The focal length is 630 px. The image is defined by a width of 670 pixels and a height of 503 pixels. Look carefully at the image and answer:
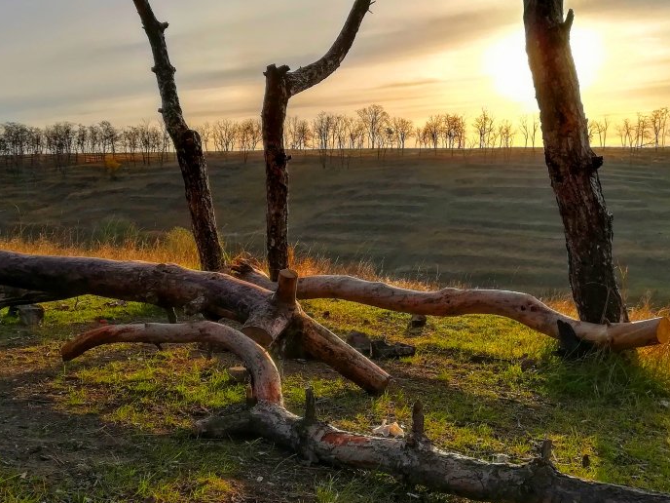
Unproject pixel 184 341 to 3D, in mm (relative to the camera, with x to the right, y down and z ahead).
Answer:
(-1185, 710, 5089)

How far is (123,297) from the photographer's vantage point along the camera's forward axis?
659 centimetres

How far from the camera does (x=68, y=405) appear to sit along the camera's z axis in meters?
4.73

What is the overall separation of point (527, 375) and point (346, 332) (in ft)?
7.60

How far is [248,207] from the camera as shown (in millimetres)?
78921

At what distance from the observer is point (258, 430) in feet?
13.3

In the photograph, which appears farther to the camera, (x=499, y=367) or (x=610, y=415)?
(x=499, y=367)

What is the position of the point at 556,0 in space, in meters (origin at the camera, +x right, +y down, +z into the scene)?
(2.21, -2.51, 6.13)

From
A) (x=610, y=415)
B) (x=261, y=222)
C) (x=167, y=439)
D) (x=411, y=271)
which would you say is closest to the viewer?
(x=167, y=439)

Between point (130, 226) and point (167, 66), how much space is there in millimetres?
17124

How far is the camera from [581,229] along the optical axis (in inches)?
243

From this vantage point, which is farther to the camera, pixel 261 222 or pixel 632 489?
pixel 261 222

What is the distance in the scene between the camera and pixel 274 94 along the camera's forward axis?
855cm

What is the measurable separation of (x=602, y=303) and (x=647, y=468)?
2.43m

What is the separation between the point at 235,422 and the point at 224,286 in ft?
7.14

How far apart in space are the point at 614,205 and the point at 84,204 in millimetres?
62343

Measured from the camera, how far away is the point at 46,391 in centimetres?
502

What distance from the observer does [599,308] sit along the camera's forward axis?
614 centimetres

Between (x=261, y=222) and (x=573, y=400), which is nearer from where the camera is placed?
(x=573, y=400)

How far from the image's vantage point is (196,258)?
11476 millimetres

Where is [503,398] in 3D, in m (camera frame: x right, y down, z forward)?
(1.42, 1.23, 5.28)

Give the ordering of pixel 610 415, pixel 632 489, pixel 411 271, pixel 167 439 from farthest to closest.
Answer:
pixel 411 271, pixel 610 415, pixel 167 439, pixel 632 489

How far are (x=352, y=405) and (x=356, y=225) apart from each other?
6662 cm
